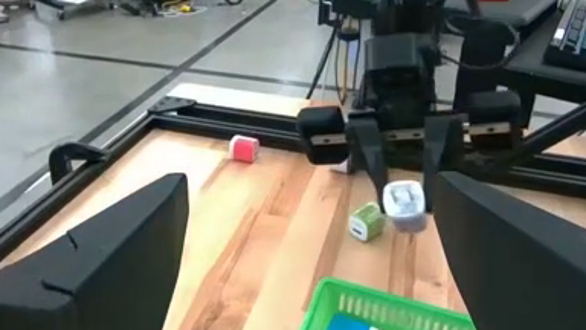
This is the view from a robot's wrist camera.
Question: Say whether I should move up or down, in my camera's view, to point at the green tray located at (x=414, y=323).
Answer: down

Question: How far laterally do the gripper fingers have to travel to be aligned with the green tray located at (x=414, y=323)? No need to be exact.
Answer: right 0.11 m

Question: How far to go forward till I'm level with the green tray located at (x=414, y=323)? No need to be exact.
Answer: 0.22 m

